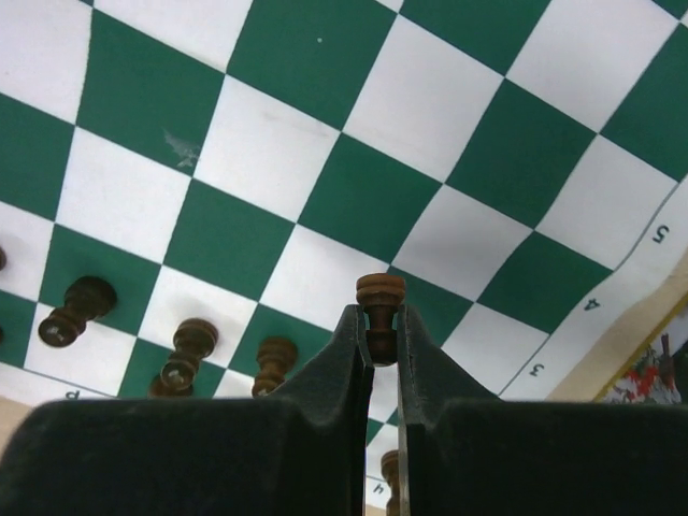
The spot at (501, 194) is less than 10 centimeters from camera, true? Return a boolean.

false

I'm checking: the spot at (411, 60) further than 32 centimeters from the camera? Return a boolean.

false

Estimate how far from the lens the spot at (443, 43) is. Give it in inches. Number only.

5.3

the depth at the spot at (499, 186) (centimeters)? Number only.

15.4

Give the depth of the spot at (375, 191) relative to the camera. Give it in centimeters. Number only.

15.8

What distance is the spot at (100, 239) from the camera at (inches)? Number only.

6.8

